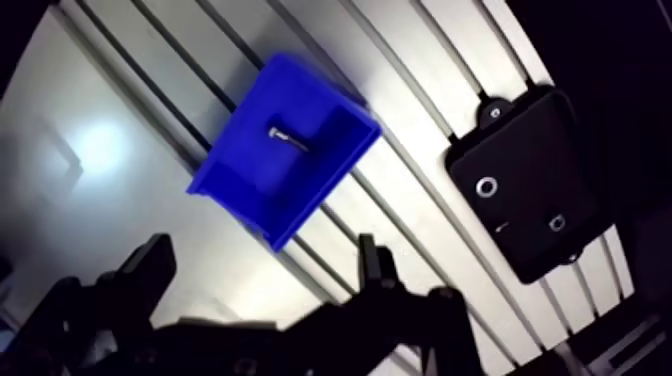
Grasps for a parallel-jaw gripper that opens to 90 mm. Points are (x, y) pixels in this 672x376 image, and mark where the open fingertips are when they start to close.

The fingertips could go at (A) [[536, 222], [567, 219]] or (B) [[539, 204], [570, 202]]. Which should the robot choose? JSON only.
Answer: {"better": "A", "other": "slips"}

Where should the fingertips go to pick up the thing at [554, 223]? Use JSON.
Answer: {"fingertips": [[539, 230], [564, 205]]}

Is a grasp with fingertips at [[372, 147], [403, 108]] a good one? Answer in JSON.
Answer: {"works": false, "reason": "finger_hits_object"}

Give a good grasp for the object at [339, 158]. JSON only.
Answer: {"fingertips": [[297, 168], [341, 201]]}

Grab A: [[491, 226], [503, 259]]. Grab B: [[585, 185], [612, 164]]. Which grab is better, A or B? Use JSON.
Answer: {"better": "B", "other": "too_narrow"}

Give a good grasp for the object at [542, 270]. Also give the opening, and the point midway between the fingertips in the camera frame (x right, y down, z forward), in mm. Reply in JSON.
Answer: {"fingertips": [[581, 159], [599, 145]], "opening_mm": 29, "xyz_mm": [287, -51, 353]}

